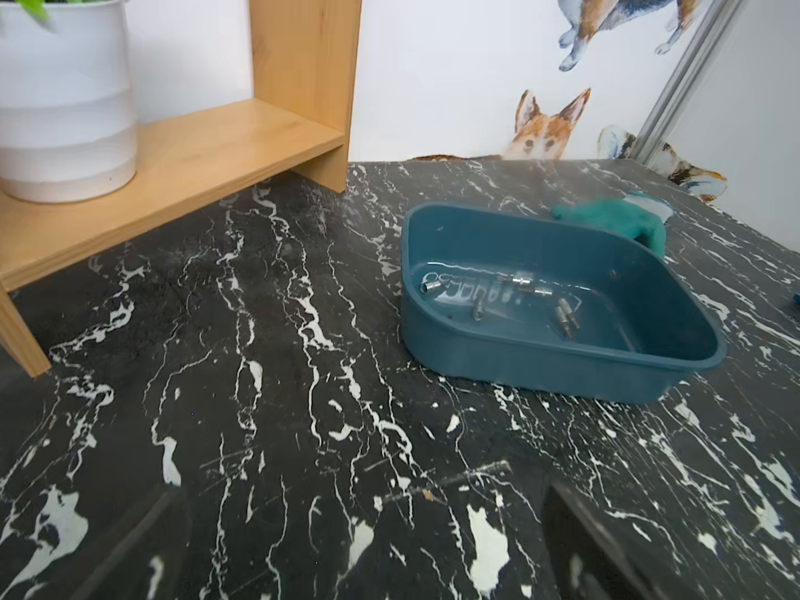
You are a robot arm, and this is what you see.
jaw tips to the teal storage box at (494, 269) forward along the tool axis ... 30.1 centimetres
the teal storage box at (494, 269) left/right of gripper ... right
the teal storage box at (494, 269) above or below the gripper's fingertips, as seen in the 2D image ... above
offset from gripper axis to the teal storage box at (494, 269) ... right 13.3 centimetres; down 7.3 centimetres
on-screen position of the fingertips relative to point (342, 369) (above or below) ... below
